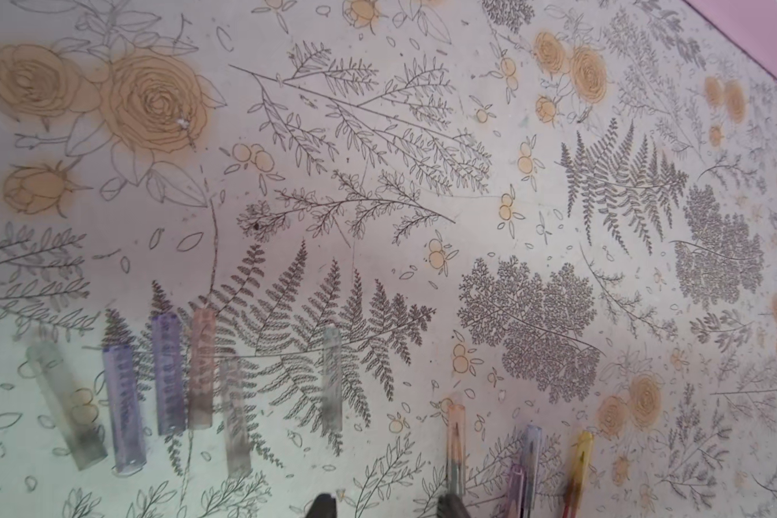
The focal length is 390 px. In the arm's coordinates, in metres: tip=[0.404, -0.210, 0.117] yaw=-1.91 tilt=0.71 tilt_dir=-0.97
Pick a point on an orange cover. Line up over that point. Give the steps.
Orange cover: at (455, 434)
Where the gripper would land: (297, 419)
Gap right in the picture ≈ 0.090 m
Gap up in the picture ≈ -0.017 m
Picture right, in the arm's axes = (cos(yaw), sin(yaw)) = (cos(-1.91), sin(-1.91)) = (-0.333, -0.943)
Picture up, in the arm's axes = (-sin(yaw), cos(yaw)) = (0.943, -0.333)
Move = gap right · picture right + gap up · picture up = 0.090 · (-0.333, -0.943) + (-0.017) · (0.943, -0.333) = (-0.046, -0.079) m
Goal = tip + move = (0.404, -0.210) + (-0.046, -0.079) = (0.358, -0.289) m
Length of the move = √((-0.046)² + (-0.079)²) = 0.091 m
Already lined up (within 0.02 m)? 0.091 ≥ 0.02, so no
